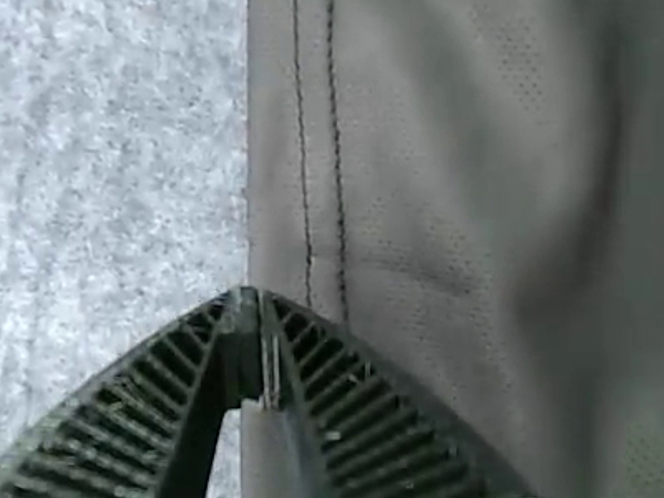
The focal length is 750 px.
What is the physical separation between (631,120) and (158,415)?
0.308 ft

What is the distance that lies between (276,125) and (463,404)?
0.060 metres

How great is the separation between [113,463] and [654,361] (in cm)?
9.6

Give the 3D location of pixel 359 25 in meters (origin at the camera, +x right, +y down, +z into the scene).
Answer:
(0.005, -0.040, 0.134)

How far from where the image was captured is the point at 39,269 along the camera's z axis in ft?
0.477

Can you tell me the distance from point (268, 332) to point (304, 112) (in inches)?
1.63

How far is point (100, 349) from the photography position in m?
0.146

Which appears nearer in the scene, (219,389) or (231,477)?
(219,389)

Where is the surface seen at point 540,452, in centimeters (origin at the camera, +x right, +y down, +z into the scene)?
(3.7, 3.6, 14.0)

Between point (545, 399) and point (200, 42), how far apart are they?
0.091 metres

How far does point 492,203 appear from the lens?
0.134 m

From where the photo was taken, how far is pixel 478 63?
0.133 m

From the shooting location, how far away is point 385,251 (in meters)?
0.137

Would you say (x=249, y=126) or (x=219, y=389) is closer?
(x=219, y=389)

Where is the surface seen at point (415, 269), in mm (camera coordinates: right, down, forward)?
(15, 4, 137)

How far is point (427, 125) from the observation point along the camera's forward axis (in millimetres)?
135

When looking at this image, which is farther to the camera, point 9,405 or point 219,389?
point 9,405

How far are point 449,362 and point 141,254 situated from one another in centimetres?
6.1

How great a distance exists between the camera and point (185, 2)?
140mm

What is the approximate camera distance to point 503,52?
0.132 metres

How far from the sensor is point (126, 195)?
0.471ft
